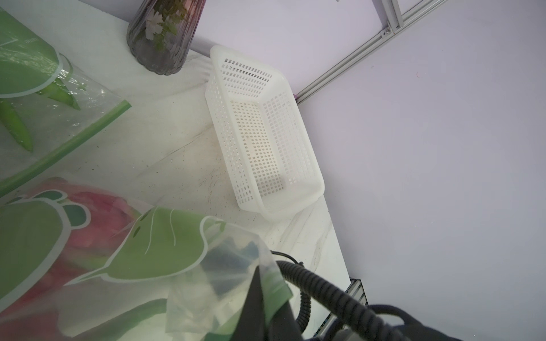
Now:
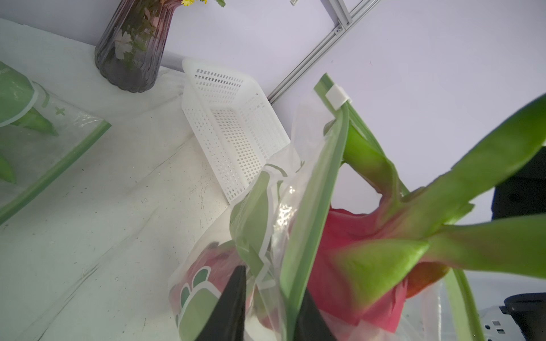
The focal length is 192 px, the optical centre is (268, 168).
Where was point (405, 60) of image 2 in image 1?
[459, 76]
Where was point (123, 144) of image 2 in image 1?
[140, 126]
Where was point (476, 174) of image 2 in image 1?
moved
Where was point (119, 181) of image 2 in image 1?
[130, 163]
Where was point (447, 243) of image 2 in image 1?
moved
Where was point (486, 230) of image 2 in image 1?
moved
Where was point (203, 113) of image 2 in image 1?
[224, 106]
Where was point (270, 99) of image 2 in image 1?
[298, 98]
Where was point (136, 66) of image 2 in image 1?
[165, 48]
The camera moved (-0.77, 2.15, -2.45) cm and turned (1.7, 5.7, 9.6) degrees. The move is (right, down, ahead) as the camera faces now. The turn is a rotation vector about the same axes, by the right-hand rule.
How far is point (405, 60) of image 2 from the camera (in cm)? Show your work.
In image 1: (459, 76)
Lens distortion: small, but non-square pixels can throw off triangulation
Estimated depth ≈ 60.7 cm
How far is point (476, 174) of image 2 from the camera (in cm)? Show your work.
In image 1: it moved, so can't triangulate
Estimated depth ≈ 8.2 cm
